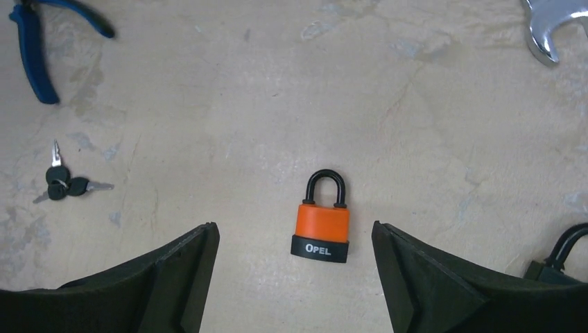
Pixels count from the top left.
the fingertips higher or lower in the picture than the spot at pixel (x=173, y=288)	higher
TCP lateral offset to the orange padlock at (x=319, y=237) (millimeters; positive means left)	-18
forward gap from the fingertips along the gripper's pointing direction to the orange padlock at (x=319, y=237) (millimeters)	42
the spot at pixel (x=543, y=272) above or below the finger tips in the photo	below
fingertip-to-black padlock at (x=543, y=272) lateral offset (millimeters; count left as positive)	-166
